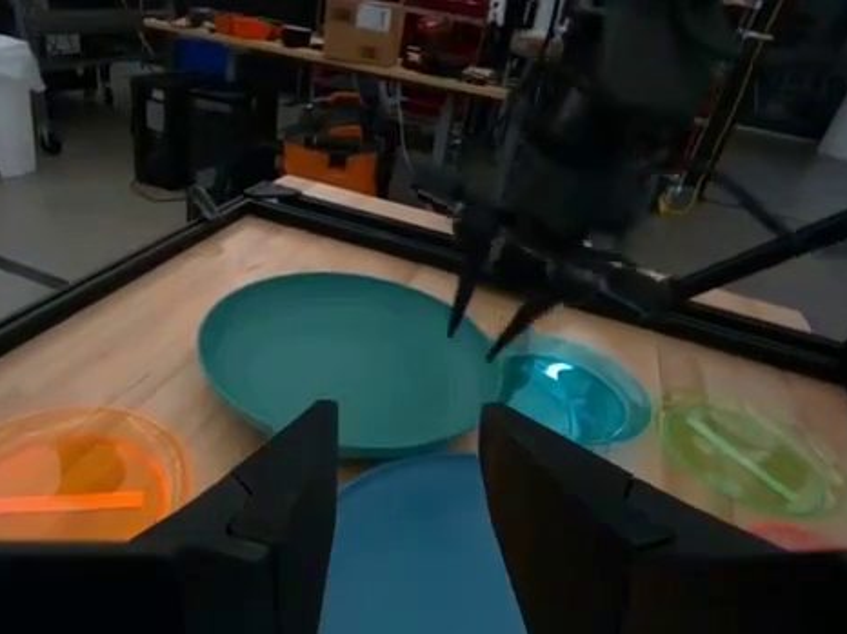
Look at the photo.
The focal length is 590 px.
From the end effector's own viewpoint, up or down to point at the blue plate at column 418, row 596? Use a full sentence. For the fingers to point right at the blue plate at column 418, row 596, the wrist-cam view says move down.
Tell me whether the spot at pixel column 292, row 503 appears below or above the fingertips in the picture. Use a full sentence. The spot at pixel column 292, row 503 appears below the fingertips in the picture.
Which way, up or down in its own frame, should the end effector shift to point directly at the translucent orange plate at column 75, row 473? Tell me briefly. Shift down.
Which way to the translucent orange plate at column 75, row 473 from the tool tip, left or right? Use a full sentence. Horizontally, the translucent orange plate at column 75, row 473 is offset from the gripper to the left.
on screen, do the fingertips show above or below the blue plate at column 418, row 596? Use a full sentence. In the image, the fingertips are above the blue plate at column 418, row 596.
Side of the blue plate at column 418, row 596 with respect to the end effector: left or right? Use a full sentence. Relative to my fingers, the blue plate at column 418, row 596 is on my right.
